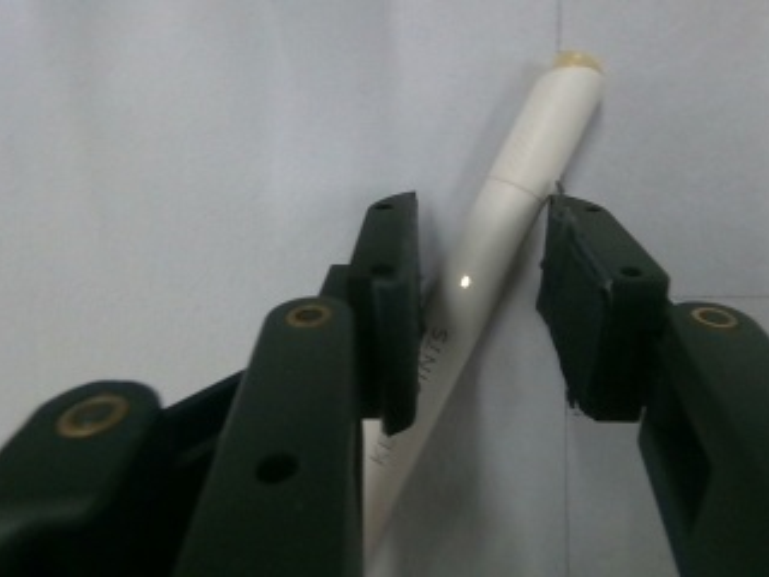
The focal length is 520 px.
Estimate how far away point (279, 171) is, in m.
0.108
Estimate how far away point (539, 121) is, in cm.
9.7
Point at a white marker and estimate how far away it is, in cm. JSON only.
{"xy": [565, 94], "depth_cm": 9.7}
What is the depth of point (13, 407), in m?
0.111
